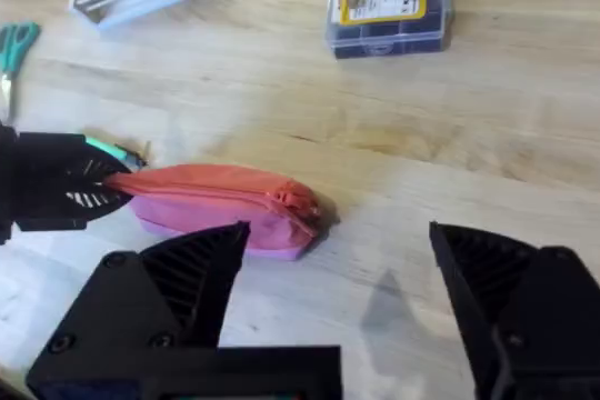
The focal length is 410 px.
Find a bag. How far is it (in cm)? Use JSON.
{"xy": [193, 198], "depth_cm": 37.9}
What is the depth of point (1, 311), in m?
0.53
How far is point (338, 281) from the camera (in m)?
0.41
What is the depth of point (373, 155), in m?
0.43
